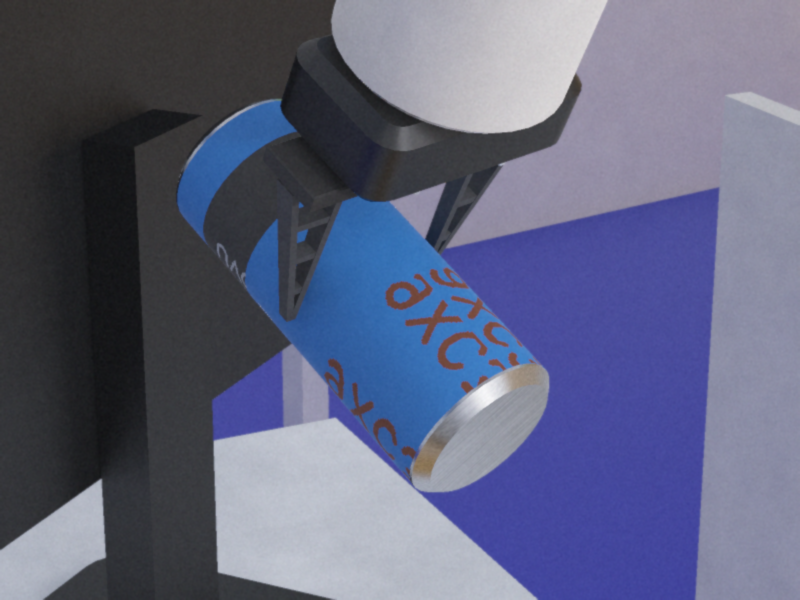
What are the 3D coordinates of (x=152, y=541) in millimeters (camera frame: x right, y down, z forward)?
(-108, 106, 891)

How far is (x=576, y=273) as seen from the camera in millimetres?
3897

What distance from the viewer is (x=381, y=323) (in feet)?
1.989

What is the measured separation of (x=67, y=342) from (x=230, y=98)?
0.522ft

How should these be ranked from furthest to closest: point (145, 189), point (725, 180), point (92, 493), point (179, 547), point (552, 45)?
1. point (725, 180)
2. point (92, 493)
3. point (179, 547)
4. point (145, 189)
5. point (552, 45)

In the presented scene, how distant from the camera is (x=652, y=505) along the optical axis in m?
2.955

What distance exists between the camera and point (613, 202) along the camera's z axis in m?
4.258

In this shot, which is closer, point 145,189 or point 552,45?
point 552,45

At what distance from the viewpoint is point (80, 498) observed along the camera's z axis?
1.161 meters

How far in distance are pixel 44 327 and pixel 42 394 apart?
0.029m

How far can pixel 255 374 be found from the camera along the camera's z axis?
11.220 ft

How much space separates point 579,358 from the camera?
3489mm

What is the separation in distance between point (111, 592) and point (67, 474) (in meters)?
0.071

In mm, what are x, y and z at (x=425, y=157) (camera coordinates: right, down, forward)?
(7, -39, 559)

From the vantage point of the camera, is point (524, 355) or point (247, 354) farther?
point (247, 354)

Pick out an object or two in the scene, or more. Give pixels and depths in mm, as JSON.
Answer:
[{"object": "can", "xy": [371, 313], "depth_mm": 608}]

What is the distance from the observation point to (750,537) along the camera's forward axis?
4.547ft

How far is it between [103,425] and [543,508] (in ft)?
6.908
